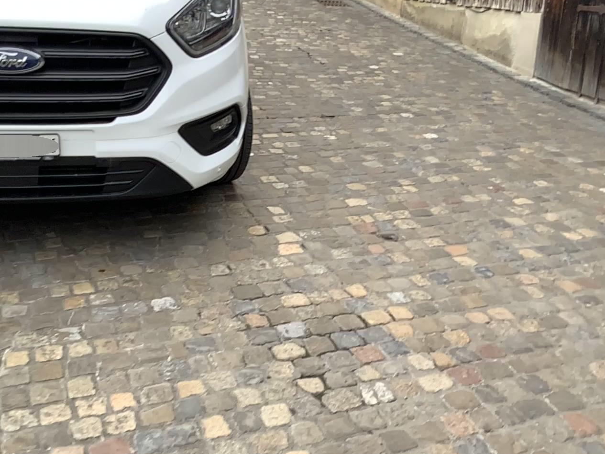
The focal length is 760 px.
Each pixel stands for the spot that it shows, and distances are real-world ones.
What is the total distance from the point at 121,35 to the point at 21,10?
1.12 feet

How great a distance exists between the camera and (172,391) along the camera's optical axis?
224 cm

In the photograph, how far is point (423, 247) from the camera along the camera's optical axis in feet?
10.7

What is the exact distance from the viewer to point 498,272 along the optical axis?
3.08 m

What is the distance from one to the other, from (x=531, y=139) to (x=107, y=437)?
367 centimetres

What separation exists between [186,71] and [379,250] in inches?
42.9

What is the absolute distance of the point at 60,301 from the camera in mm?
2670

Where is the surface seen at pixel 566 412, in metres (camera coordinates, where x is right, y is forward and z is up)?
(0.76, 2.25, -0.54)

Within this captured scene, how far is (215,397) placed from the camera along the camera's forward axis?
7.29ft

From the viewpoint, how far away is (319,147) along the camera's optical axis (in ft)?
14.4

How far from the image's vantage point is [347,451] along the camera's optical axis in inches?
80.5

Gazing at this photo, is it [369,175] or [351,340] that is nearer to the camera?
[351,340]

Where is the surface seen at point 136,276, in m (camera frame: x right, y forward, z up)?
(-0.63, 2.87, -0.19)

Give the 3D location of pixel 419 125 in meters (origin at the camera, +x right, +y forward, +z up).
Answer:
(0.76, 4.97, 0.66)

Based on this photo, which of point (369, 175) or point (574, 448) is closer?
point (574, 448)

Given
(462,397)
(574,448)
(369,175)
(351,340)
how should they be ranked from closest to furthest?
(574,448) → (462,397) → (351,340) → (369,175)

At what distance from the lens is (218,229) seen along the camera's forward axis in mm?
3285

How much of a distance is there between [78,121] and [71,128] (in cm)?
4

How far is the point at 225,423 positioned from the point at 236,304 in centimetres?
65

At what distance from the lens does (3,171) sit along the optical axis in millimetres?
3064

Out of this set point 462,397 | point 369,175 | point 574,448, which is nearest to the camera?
point 574,448

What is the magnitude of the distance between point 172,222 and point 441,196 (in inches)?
53.5
